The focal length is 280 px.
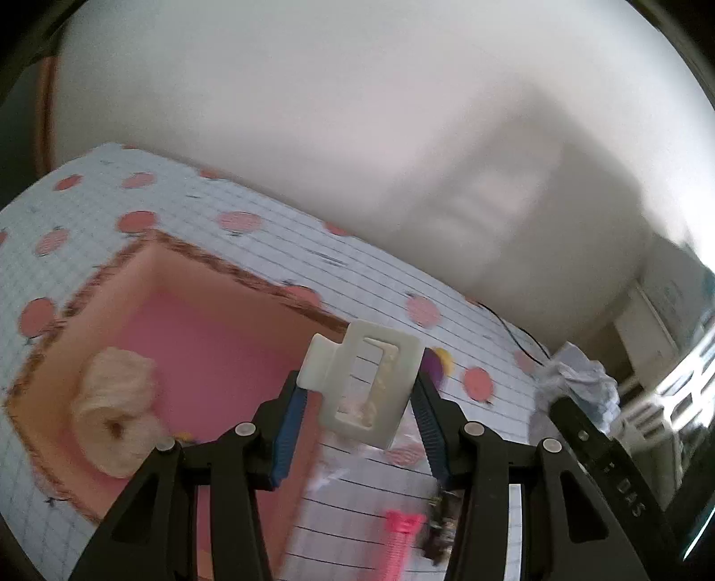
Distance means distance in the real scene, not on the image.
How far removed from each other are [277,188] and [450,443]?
1.804ft

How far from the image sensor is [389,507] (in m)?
0.22

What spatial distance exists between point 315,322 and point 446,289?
0.34m

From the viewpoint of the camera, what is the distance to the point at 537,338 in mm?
571

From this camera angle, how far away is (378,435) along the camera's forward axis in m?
0.10

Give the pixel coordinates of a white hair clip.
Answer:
[363, 387]

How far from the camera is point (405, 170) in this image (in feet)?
1.45

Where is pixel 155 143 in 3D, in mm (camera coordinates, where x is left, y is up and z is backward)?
(496, 402, -452)

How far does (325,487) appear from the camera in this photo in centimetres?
21.6

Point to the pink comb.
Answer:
(401, 542)

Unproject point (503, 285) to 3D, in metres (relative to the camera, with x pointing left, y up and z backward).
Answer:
(-0.328, 0.047, -0.549)

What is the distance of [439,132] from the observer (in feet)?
1.25

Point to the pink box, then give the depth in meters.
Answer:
[215,330], 0.266 meters

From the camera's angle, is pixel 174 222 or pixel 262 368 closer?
pixel 262 368

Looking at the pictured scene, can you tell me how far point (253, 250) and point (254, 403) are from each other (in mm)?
224

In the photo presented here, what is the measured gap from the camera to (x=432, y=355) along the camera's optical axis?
301mm

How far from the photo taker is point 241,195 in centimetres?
44.8

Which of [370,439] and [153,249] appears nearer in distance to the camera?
[370,439]

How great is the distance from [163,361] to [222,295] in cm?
9.3
